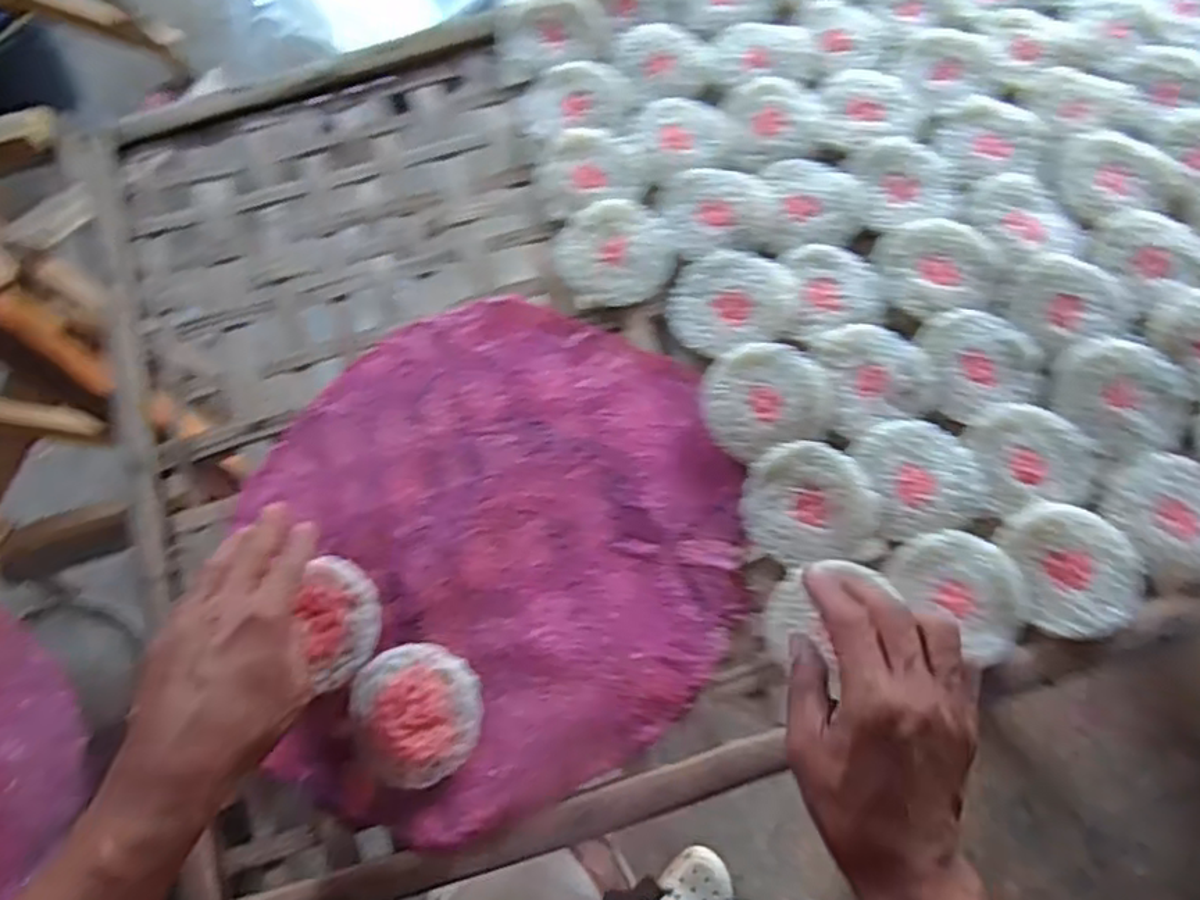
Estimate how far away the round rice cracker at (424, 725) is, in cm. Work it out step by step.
Edge pixels: (416, 642), (416, 789)
Physical span ≈ 8.9 cm
Span in the image = 789 − 642 = 147 px
Focal length ≈ 840 px
Depth = focal length × physical span / span in the image = 840 × 8.9 / 147 = 50.9 cm
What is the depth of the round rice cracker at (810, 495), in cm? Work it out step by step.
Edge pixels: (740, 505), (881, 505)
Physical span ≈ 8.9 cm
Span in the image = 881 − 740 = 141 px
Depth = focal length × physical span / span in the image = 840 × 8.9 / 141 = 53.0 cm
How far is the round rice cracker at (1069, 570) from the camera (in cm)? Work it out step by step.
Edge pixels: (998, 544), (1133, 545)
Physical span ≈ 8.0 cm
Span in the image = √((1133 − 998)² + (545 − 544)²) = 135 px
Depth = focal length × physical span / span in the image = 840 × 8.0 / 135 = 49.8 cm
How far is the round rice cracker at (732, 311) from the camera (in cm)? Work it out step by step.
Edge pixels: (666, 304), (798, 304)
Physical span ≈ 9.1 cm
Span in the image = 798 − 666 = 132 px
Depth = focal length × physical span / span in the image = 840 × 9.1 / 132 = 57.9 cm
